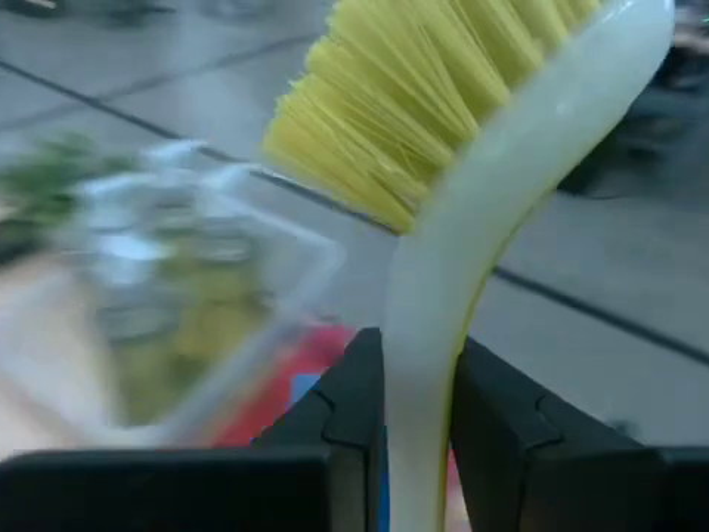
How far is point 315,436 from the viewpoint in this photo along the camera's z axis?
0.200ft

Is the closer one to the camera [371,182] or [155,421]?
[371,182]

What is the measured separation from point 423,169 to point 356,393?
0.137 ft

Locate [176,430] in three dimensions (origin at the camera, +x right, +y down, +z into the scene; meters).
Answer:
(-0.139, 0.129, 0.377)

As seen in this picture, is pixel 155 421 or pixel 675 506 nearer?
pixel 675 506

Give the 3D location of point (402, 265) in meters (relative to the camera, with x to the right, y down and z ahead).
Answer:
(0.009, 0.000, 0.086)

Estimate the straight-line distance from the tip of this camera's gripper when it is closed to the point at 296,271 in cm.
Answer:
42.4

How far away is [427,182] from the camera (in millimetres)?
88

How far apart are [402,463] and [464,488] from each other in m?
0.012

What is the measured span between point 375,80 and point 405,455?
0.069m

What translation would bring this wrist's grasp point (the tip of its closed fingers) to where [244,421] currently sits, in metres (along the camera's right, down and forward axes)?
(-0.121, 0.135, 0.364)

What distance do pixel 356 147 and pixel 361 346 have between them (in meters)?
0.039

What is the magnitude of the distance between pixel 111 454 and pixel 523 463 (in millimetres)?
48

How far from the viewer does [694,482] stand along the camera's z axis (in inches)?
1.36

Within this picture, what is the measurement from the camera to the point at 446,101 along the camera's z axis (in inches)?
3.26

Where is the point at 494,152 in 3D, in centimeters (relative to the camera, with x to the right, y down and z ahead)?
(2.4, -1.9, 8.1)

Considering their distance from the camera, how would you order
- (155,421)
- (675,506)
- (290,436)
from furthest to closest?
(155,421) > (290,436) > (675,506)

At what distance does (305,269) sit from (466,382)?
1.481ft

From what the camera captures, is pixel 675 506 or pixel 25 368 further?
pixel 25 368

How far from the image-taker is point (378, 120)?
0.087m

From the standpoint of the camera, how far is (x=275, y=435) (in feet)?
0.201

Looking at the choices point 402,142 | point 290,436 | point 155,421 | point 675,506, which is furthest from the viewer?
point 155,421

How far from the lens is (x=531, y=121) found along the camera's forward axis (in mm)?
79

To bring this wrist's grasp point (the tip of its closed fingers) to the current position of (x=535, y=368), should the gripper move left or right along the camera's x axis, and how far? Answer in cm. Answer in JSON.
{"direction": "right", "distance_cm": 57.2}

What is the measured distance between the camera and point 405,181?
0.088 metres

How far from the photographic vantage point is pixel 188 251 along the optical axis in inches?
15.95

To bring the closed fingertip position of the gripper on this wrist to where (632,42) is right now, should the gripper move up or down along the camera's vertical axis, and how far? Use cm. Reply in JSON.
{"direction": "up", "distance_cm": 5.5}
